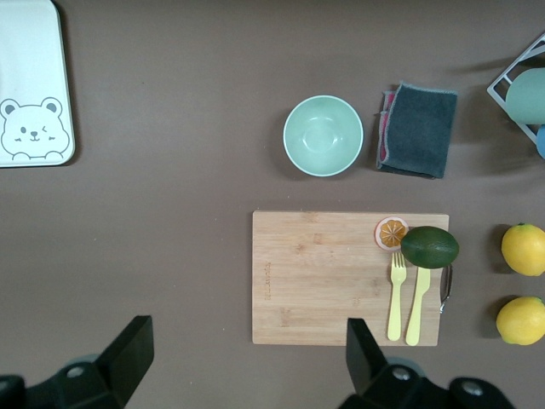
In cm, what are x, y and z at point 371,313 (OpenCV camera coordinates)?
(16.9, 18.8, 57.0)

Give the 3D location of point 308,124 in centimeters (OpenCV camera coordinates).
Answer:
(5.5, -13.0, 52.8)

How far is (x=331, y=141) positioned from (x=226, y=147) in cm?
17.5

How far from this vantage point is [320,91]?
0.538 metres

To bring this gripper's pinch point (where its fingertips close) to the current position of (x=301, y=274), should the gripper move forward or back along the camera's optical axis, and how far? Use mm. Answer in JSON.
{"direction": "forward", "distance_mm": 399}

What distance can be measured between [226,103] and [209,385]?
0.509 meters

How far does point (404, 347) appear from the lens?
59.1cm

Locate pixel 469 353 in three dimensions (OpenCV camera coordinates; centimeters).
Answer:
(35.4, 26.7, 59.2)

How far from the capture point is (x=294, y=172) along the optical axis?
555 mm

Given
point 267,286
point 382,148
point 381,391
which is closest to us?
point 381,391

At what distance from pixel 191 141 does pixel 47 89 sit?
25.1 centimetres

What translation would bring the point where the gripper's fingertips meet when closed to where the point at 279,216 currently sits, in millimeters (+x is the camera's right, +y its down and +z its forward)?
(20, -41, 386)

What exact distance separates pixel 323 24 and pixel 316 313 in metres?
0.479

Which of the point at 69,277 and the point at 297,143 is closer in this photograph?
the point at 297,143

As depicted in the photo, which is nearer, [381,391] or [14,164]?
[381,391]

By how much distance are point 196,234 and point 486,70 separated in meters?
0.552

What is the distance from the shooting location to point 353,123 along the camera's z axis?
0.497m

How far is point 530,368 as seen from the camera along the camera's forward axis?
1.947ft

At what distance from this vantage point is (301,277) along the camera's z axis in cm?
56.3

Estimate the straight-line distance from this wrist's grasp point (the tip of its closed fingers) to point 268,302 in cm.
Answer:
42.1

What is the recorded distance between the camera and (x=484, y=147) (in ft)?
1.787

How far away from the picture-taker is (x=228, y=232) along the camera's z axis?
570 millimetres

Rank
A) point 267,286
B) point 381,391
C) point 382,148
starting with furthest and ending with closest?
point 267,286 > point 382,148 > point 381,391

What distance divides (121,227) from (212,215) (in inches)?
6.37

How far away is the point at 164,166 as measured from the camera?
55.7 centimetres

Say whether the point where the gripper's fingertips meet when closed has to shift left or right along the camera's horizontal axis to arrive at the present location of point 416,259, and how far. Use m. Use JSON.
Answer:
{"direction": "right", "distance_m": 0.230}
